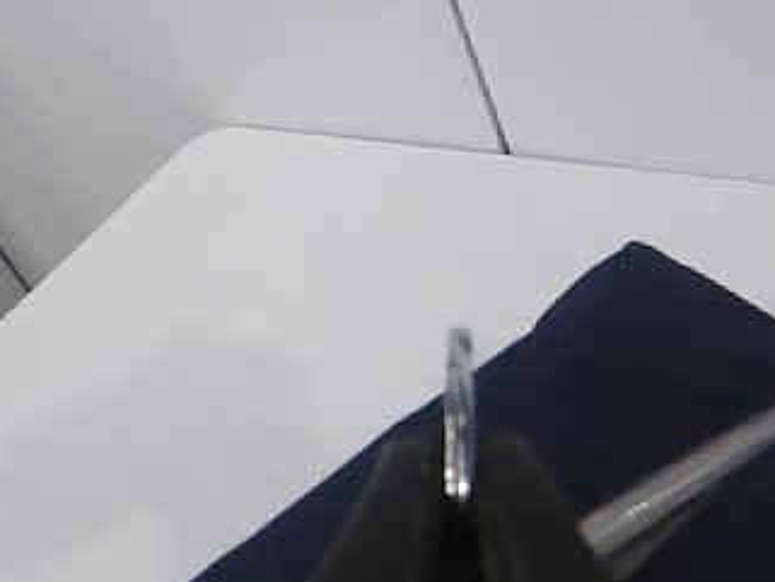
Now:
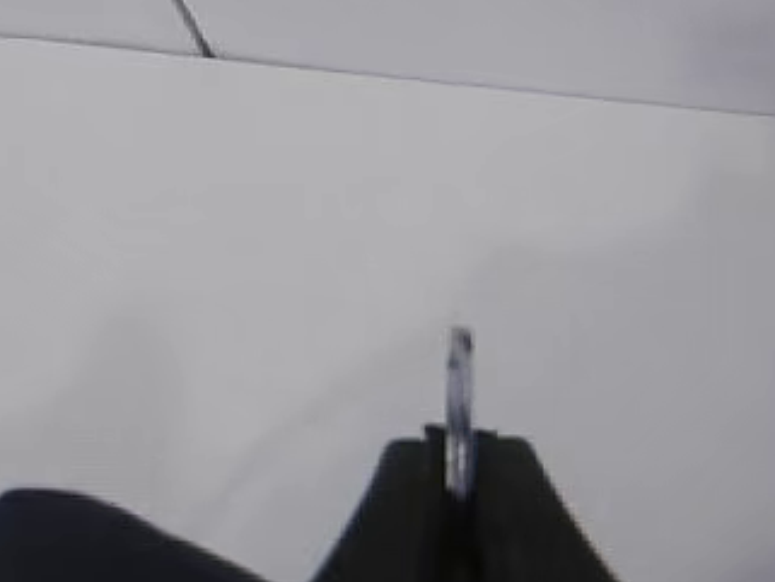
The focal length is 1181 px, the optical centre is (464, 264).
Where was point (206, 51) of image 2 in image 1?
[506, 149]
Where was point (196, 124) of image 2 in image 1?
[497, 205]
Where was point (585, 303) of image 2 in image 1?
out of view
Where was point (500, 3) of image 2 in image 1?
out of view
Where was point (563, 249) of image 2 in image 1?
out of view
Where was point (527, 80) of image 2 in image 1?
out of view
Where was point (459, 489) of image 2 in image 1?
on the gripper
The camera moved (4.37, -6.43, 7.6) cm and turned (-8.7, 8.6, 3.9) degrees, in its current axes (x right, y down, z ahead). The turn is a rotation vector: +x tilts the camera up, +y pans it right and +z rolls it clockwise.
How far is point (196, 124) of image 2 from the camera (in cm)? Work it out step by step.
Same point in image 1: (497, 205)
Lens distortion: small
Without the rotation = (497, 205) rotated by (8.7, -8.6, -3.9) degrees = (307, 25)
Disparity in x = 307 - 196 = 111 px
Pixels from centre = 307 - 464 = -157 px
Depth = (focal length * move right - pixels from centre * move ahead) / disparity = (1181 * 4.37 - (-157) * 7.6) / 111 = (5160.97 - (-1193.2)) / 111 = 6354.17 / 111 = 57.2 cm
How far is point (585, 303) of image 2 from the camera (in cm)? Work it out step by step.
Same point in image 1: out of view, so can't triangulate
Depth by eye ≈ 45.0 cm
